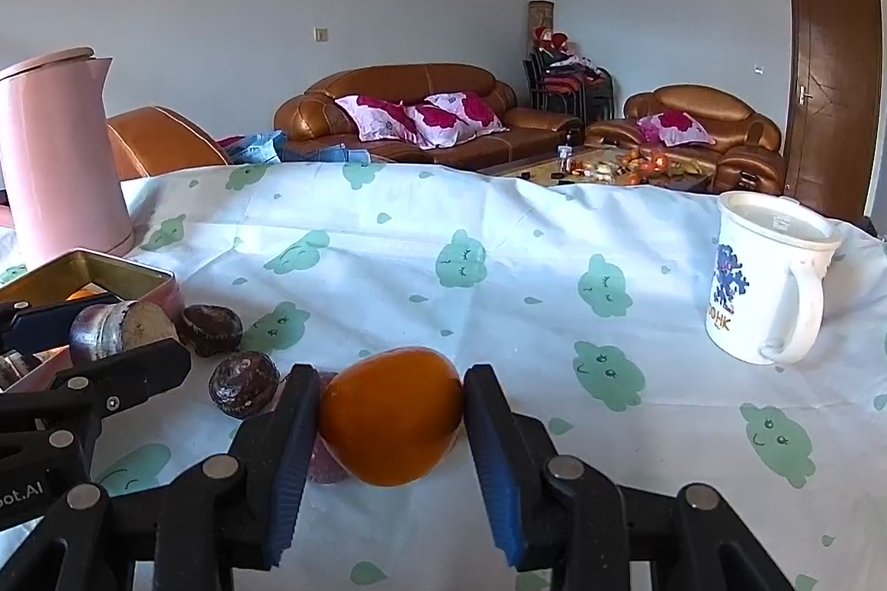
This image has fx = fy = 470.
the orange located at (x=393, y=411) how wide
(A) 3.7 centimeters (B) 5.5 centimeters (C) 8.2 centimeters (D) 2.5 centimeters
(A) 3.7 centimeters

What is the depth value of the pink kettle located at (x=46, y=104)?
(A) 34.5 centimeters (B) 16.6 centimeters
(A) 34.5 centimeters

